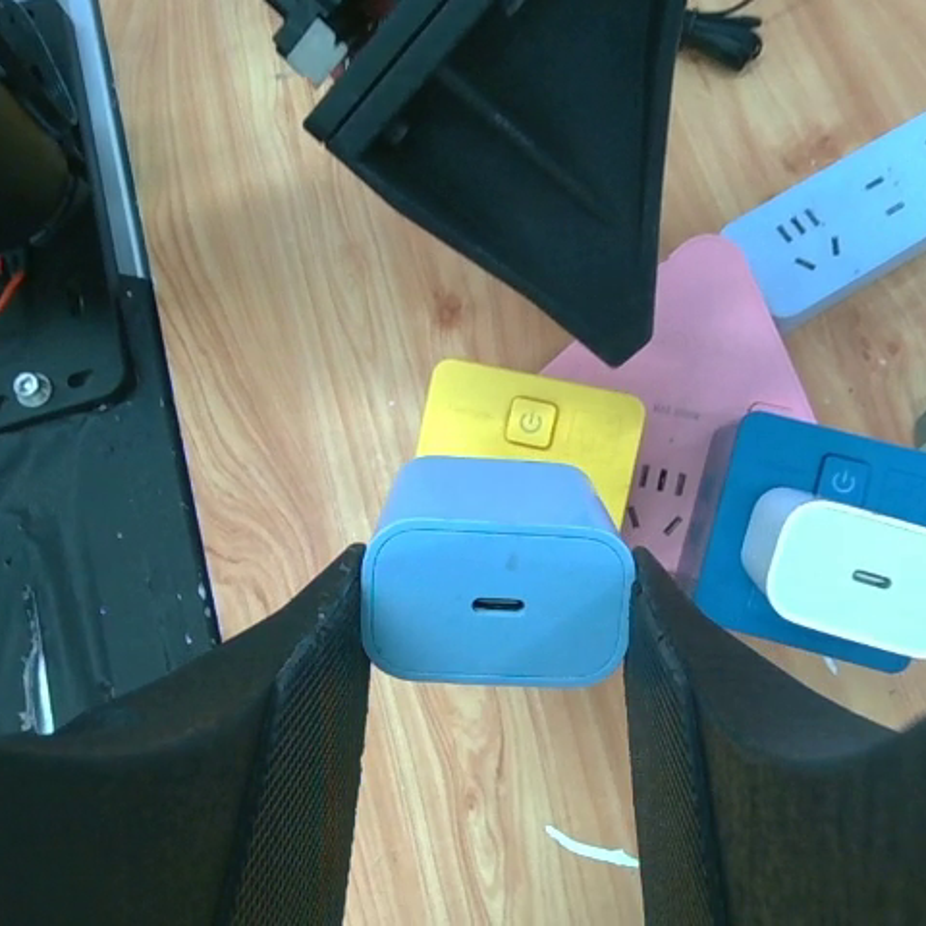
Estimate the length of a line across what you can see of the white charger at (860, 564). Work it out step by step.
True span ≈ 2.8 cm
Endpoints: (839, 637), (876, 513)
Span in the image = √((876 - 839)² + (637 - 513)²) = 129 px
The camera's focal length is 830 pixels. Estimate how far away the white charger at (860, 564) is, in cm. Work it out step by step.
Depth = focal length · true span / span in the image = 830 · 2.8 / 129 = 18.0 cm
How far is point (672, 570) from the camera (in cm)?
28.1
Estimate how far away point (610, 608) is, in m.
0.130
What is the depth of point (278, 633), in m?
0.102
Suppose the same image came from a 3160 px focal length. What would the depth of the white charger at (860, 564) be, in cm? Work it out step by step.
Depth = focal length · true span / span in the image = 3160 · 2.8 / 129 = 68.6 cm
